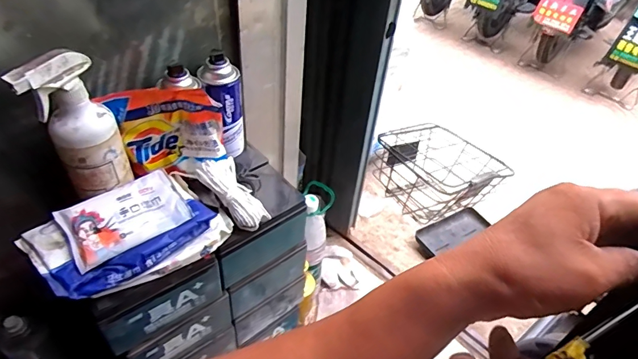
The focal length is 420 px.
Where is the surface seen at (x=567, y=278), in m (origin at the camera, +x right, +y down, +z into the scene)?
(0.146, 0.058, 0.248)

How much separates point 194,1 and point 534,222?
19.49 inches

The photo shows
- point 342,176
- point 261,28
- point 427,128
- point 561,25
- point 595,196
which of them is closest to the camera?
point 595,196

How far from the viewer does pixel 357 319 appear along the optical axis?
28.7cm

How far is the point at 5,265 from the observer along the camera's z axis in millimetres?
584

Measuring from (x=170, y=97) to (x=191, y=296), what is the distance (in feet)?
0.849

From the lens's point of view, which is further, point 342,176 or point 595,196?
point 342,176

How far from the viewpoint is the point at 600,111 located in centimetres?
213.4

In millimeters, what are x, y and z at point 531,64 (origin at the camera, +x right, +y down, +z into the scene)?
(1270, -687, 2520)

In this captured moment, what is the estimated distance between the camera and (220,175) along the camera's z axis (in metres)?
0.561

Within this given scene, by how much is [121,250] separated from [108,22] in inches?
10.70

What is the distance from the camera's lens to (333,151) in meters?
1.063

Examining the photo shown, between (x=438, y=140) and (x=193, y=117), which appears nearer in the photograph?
(x=193, y=117)

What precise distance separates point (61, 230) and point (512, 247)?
46.1 cm

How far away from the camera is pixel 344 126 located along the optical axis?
1.019m

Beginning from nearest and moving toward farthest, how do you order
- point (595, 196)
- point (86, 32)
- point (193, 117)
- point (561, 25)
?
point (595, 196) → point (86, 32) → point (193, 117) → point (561, 25)

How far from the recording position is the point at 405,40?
4.134ft

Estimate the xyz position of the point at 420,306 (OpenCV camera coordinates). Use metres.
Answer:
(0.065, 0.082, 0.272)

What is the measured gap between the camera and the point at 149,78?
22.75 inches

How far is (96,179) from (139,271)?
0.133 m

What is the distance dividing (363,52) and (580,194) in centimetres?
69.1

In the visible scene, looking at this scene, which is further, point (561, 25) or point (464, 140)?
point (561, 25)

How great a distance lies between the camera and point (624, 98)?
2.254 meters
